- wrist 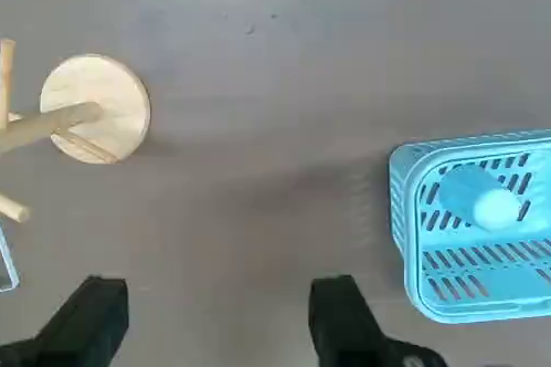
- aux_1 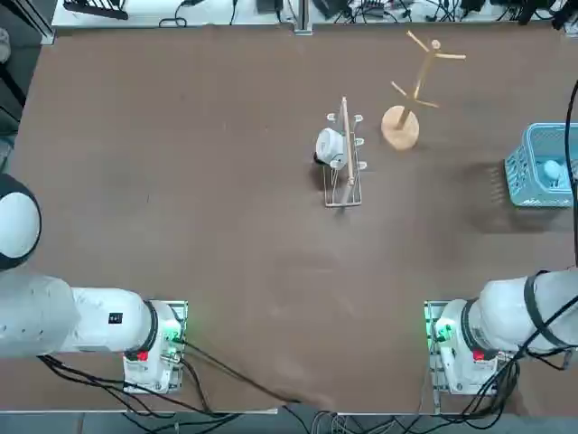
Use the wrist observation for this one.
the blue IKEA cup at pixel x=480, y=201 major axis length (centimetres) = 10.7
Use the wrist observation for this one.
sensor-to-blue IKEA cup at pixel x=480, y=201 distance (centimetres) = 51.5
